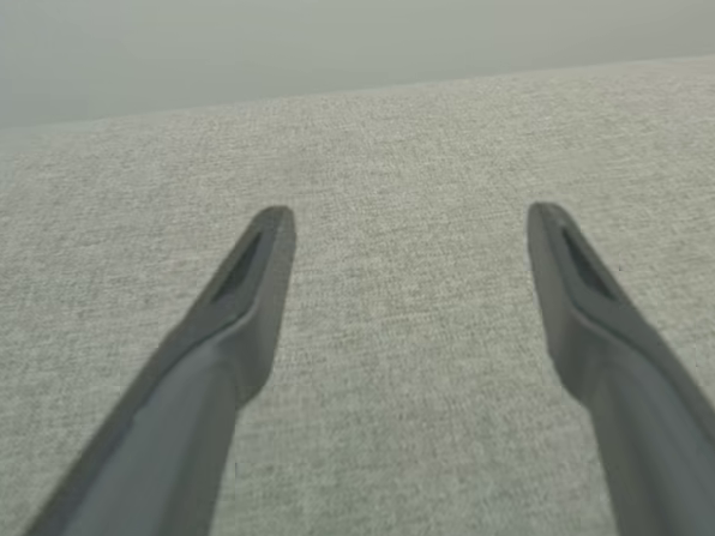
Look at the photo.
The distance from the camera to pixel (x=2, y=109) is 45.4 cm.
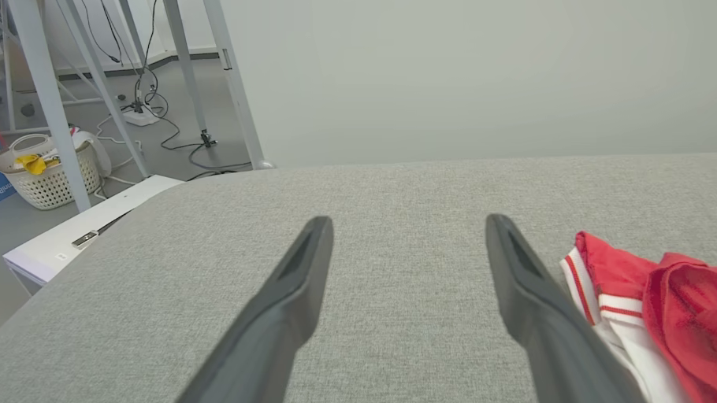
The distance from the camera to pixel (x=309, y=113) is 60.4 cm.
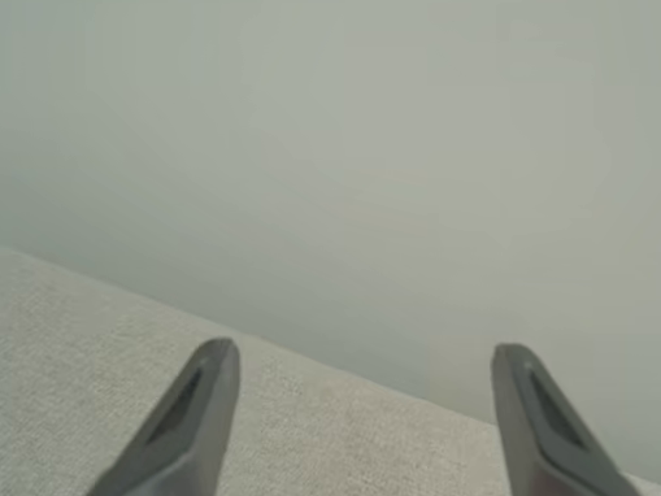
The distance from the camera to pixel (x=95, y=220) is 64.5 cm.
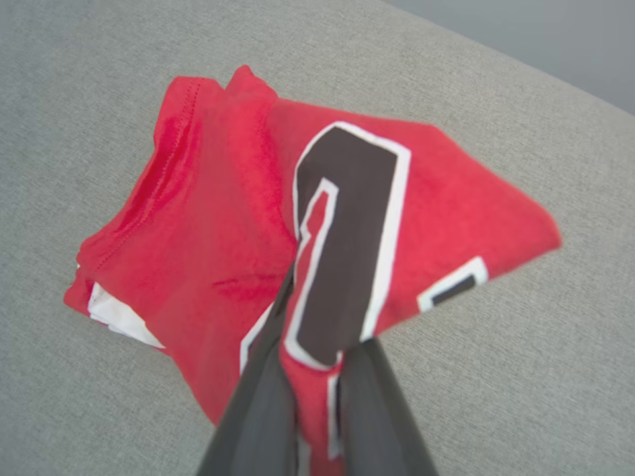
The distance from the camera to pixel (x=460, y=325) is 20.5 cm.
